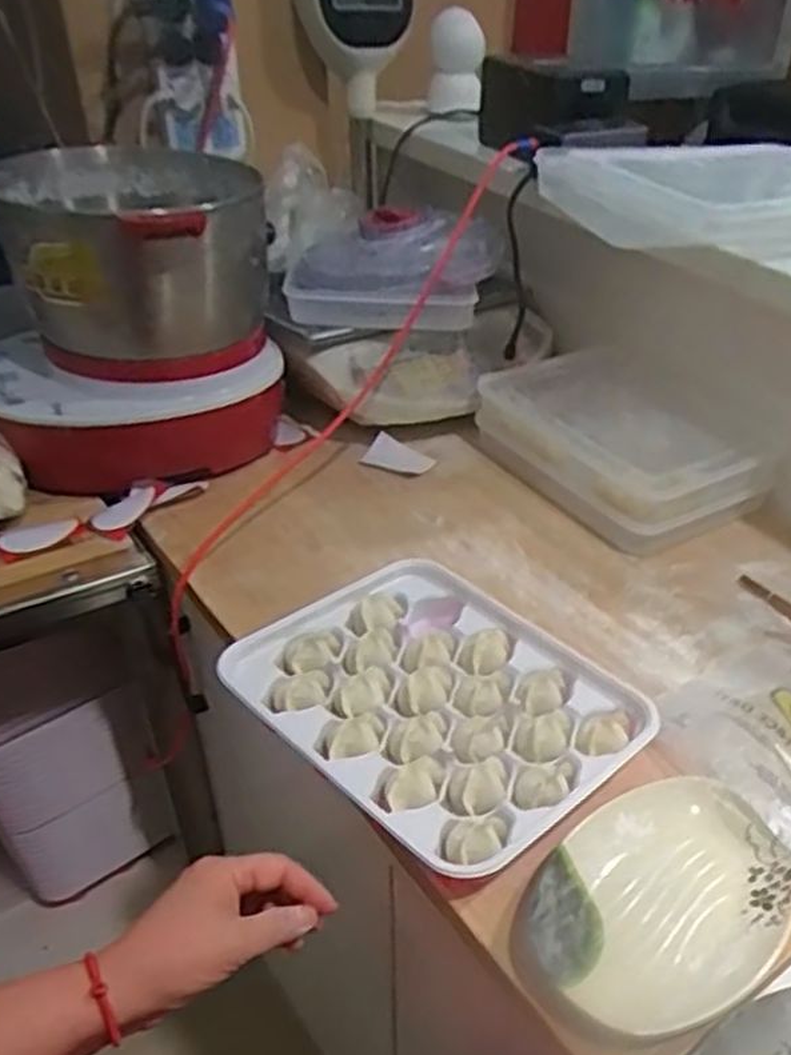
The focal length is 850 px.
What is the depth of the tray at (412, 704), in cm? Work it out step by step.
Opposite edges: (325, 596), (567, 817)
Physical span ≈ 25.1 cm
Apparent span = √((567 - 325)² + (817 - 596)²) = 328 px
Depth = focal length × physical span / apparent span = 850 × 25.1 / 328 = 65.0 cm
